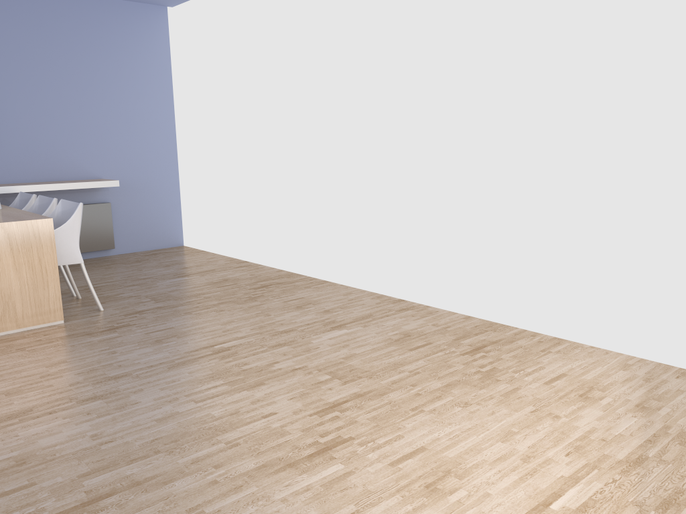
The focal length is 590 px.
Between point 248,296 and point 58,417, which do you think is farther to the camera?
point 248,296

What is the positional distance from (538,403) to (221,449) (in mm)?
1405

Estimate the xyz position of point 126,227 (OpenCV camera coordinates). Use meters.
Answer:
(-2.41, -0.32, 6.62)

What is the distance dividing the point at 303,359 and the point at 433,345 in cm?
77

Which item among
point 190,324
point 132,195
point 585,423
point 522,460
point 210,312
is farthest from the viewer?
point 132,195

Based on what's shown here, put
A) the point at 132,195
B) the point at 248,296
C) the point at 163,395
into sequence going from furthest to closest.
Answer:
1. the point at 132,195
2. the point at 248,296
3. the point at 163,395

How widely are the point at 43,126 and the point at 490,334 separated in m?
4.86

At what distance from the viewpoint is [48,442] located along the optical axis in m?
2.40

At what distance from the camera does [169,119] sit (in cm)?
678

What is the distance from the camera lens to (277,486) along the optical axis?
2.06 m

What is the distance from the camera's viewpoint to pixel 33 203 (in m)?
5.05

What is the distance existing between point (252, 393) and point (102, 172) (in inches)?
174

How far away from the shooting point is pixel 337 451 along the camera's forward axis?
2.29 meters

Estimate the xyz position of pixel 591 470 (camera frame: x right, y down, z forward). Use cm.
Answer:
(89, 76, 212)

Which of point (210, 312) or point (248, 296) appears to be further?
point (248, 296)

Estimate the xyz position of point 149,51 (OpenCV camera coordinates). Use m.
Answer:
(-2.13, -2.26, 6.53)

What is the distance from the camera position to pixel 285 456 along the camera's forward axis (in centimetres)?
226

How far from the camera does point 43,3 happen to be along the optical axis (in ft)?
19.0

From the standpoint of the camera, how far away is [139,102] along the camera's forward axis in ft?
21.4

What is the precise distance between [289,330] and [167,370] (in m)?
0.88

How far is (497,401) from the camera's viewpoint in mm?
2701

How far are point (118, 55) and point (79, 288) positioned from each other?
2740mm

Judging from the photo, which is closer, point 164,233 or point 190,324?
point 190,324
